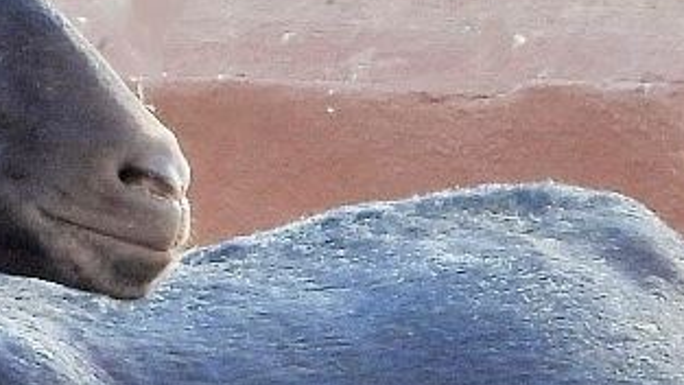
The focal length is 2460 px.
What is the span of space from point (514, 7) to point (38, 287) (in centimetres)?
163

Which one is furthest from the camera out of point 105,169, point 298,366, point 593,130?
point 593,130

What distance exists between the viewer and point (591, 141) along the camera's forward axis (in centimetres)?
465

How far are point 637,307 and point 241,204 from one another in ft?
3.88

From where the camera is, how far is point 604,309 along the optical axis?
12.0 feet

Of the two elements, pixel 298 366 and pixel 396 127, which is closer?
pixel 298 366

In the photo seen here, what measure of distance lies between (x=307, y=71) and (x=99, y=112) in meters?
2.12

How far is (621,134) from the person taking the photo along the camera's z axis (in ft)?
15.2

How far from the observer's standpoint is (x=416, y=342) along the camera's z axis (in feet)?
11.5

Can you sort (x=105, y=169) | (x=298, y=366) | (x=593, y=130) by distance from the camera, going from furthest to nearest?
(x=593, y=130)
(x=298, y=366)
(x=105, y=169)

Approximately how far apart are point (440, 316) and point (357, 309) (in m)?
0.12

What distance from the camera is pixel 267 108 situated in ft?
15.3

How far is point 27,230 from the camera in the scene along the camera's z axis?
2.70 m

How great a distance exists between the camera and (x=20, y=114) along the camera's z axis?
2665mm

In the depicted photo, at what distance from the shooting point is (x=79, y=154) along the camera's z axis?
2637 millimetres

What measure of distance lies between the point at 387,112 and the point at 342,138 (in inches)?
3.9

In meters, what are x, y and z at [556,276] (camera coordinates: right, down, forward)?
(0.32, 0.13, 3.69)

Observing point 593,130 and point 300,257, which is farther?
point 593,130

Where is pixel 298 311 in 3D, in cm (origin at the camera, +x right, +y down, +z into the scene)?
(-6, 17, 352)

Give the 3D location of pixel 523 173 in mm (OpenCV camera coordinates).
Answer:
(342, -35, 4663)

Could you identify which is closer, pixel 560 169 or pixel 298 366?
pixel 298 366

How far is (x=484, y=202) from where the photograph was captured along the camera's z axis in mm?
3884

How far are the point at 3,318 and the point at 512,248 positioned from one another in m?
0.84
